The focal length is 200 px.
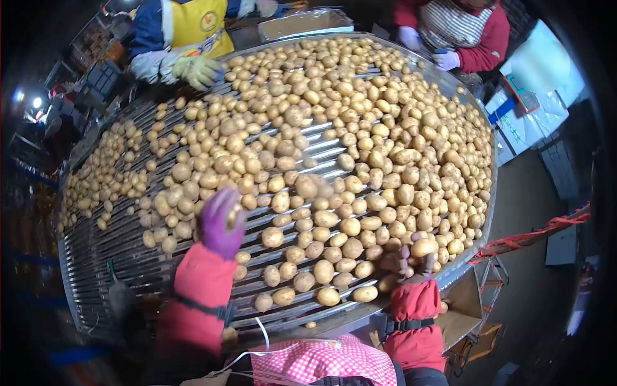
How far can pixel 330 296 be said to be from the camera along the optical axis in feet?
1.349

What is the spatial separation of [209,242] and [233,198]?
9.8 centimetres

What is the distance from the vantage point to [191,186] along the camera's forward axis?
0.437 metres

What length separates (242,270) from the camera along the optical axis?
0.441 metres

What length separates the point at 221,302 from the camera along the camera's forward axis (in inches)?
13.22

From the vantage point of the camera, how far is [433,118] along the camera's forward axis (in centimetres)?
45.7

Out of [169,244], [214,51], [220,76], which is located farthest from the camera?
[214,51]

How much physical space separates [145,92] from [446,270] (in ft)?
3.989

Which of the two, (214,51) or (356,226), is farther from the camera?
(214,51)

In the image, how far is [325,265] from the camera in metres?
0.433

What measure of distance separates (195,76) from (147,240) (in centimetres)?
49.9

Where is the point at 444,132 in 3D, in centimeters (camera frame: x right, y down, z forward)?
(42.6, -19.8, 47.4)

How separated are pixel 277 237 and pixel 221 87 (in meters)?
0.552

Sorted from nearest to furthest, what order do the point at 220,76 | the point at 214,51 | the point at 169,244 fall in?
1. the point at 169,244
2. the point at 220,76
3. the point at 214,51

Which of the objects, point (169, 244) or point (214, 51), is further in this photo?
point (214, 51)

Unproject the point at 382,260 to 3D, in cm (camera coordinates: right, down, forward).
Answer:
(18.9, 15.5, 44.0)

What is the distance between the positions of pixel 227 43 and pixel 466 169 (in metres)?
1.036

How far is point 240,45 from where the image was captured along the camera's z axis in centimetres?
93.4

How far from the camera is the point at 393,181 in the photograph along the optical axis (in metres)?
0.479

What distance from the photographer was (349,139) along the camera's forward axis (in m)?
0.511

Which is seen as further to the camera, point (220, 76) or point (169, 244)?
point (220, 76)

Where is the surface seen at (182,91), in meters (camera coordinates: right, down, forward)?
(-0.453, -0.390, 0.553)

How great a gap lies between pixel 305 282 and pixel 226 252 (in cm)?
18.9
